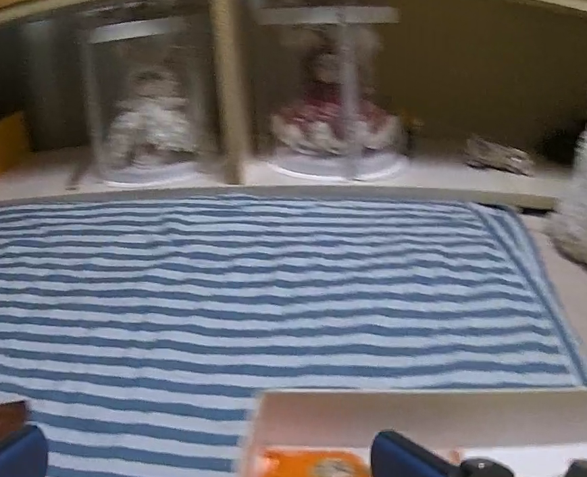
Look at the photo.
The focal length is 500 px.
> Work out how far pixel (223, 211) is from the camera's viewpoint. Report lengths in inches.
The camera is separated from pixel (223, 211) by 22.8 inches.
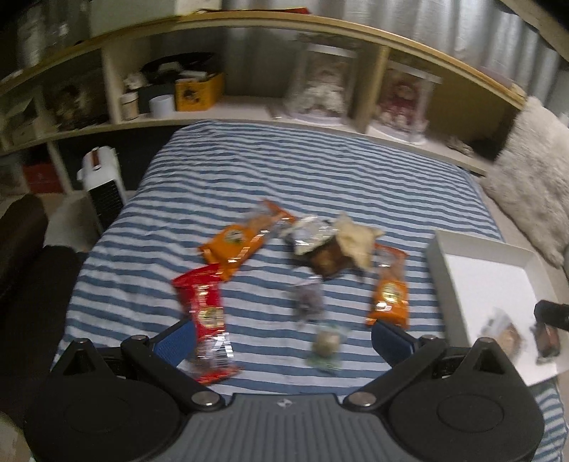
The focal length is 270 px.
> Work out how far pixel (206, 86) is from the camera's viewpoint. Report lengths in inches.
The camera is separated from pixel (206, 86) by 23.3 inches.
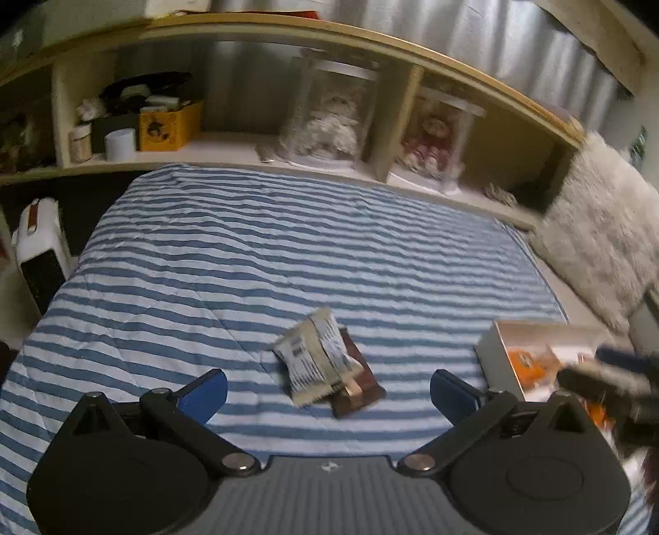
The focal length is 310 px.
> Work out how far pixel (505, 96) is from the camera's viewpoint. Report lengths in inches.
The camera is separated from pixel (505, 96) by 17.0 inches.
